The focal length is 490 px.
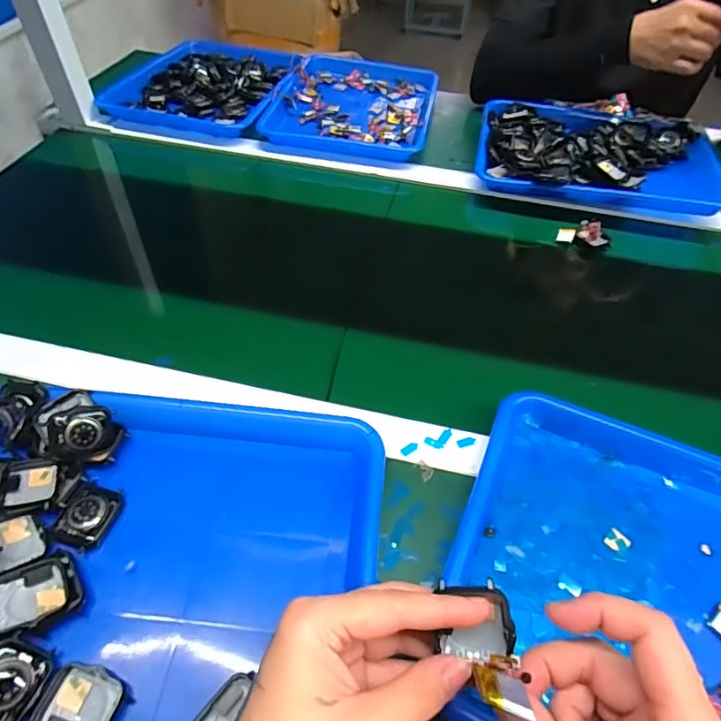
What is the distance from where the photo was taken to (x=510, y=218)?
678 millimetres

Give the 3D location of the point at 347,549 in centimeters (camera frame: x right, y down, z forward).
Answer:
(-0.9, 13.4, 35.1)

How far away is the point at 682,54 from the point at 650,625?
0.731 meters

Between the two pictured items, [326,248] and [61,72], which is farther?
[326,248]

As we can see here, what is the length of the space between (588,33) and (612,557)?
796mm

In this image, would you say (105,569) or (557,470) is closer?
(105,569)

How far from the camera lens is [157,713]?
0.289 meters

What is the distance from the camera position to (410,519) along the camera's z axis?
0.375 m

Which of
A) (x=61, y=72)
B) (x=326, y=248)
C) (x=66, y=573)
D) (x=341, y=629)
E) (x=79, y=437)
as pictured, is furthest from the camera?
(x=326, y=248)

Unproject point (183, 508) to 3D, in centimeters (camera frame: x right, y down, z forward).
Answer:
(-13.4, 11.2, 37.2)

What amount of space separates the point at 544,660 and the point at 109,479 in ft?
1.054

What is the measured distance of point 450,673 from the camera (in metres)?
0.223

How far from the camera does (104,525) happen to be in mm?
352

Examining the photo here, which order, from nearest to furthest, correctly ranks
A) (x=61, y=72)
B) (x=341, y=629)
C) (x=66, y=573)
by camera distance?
(x=341, y=629) < (x=66, y=573) < (x=61, y=72)

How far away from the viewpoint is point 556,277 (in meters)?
1.044

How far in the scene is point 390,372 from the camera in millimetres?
1130

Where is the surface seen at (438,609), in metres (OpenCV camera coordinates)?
(0.035, 0.111, 0.220)

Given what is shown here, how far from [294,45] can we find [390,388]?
1.311 metres

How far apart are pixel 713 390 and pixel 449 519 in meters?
1.436

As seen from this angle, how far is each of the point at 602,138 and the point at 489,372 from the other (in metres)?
0.500

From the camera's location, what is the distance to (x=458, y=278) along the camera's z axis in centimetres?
113.1

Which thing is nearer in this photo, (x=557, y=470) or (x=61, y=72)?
(x=557, y=470)

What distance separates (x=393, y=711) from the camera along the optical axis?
0.208 meters
